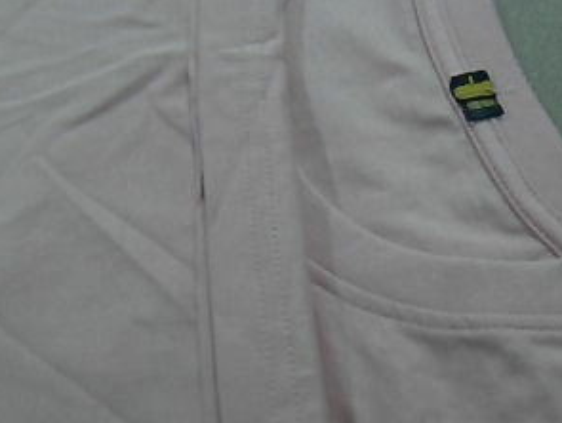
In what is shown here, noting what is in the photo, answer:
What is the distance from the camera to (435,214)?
0.772 feet

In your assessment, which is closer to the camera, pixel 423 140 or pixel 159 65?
pixel 423 140

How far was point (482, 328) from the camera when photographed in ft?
0.708

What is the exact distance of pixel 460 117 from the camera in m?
0.249

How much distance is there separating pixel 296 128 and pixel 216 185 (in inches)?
1.22

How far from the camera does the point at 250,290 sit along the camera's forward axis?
0.225m

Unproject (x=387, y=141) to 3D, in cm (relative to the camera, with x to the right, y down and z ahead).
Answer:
(3.0, -2.0, 24.9)

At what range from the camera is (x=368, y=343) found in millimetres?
220

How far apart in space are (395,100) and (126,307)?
9.5cm

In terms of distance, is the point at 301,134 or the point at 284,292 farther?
the point at 301,134

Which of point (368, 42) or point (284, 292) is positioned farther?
point (368, 42)

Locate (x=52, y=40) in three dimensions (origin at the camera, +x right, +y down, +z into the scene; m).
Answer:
(-0.069, -0.051, 0.286)

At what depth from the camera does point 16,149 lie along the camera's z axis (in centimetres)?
26.6

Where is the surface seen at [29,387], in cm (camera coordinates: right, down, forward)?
(-6.3, 4.5, 22.7)

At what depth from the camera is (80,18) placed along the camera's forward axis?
11.37 inches

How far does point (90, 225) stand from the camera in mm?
249

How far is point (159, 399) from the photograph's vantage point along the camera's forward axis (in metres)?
0.220

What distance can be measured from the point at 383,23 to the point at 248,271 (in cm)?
9.2

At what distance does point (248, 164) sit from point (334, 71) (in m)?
0.044

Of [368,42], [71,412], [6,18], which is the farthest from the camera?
[6,18]

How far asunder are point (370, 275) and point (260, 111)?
5.7 centimetres

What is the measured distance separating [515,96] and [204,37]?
93mm

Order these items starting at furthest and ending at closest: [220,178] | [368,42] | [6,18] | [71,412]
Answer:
[6,18] > [368,42] > [220,178] > [71,412]
